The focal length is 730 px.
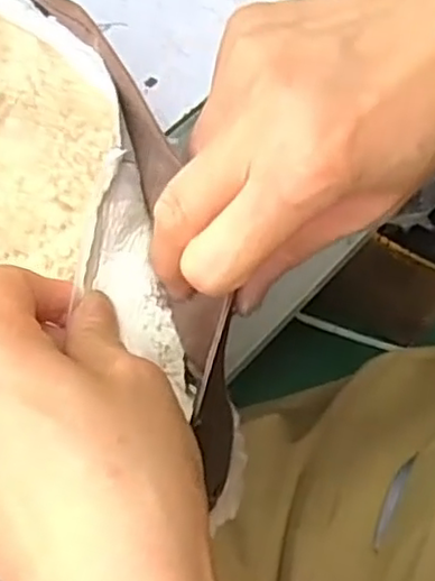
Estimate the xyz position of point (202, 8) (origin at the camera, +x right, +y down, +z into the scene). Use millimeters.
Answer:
(-10, -164, 420)

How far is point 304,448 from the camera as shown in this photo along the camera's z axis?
0.45m

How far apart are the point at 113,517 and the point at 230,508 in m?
0.13

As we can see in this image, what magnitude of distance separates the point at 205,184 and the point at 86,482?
3.65 inches

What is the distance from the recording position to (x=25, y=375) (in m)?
0.19

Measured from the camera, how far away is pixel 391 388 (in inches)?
18.71

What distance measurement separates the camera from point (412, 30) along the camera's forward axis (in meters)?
0.21

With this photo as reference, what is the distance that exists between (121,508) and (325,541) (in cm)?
28.3

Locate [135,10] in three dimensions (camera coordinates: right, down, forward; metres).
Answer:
(-0.048, -0.161, 0.413)

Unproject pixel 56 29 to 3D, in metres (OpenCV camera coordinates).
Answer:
(-0.063, -0.101, 0.275)

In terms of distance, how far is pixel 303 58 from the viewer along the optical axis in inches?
8.17

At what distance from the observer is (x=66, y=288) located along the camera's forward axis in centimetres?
25.4

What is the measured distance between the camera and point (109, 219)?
259mm

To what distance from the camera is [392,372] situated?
0.48 m

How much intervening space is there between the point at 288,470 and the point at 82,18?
291mm

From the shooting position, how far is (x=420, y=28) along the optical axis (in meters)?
0.21
